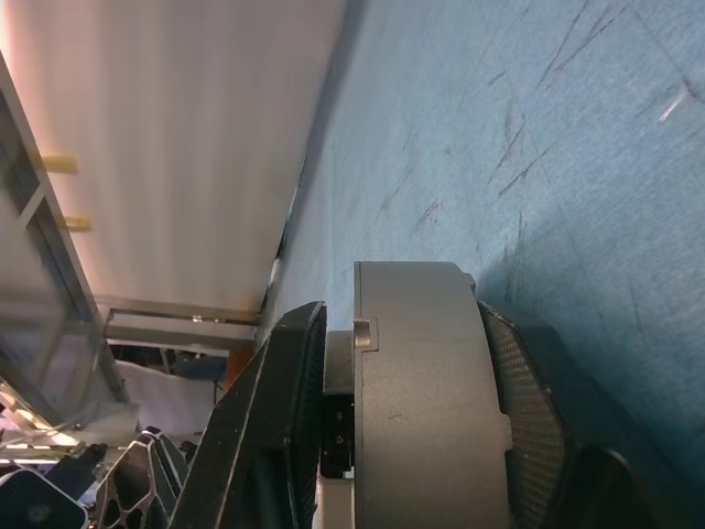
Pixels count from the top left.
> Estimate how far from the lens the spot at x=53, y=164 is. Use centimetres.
That's 72.2 cm.
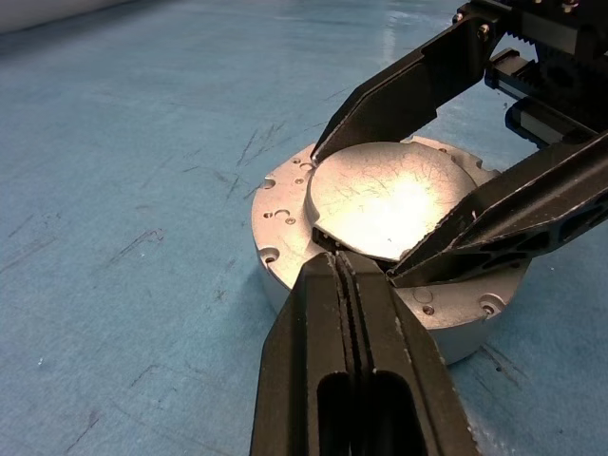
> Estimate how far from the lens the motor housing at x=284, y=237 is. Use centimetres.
That's 12.1 cm.
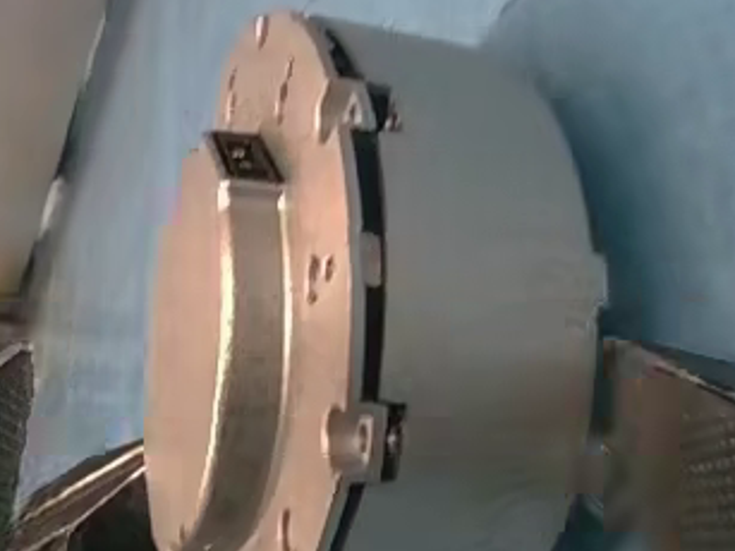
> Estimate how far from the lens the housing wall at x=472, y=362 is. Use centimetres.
That's 10.3 cm.
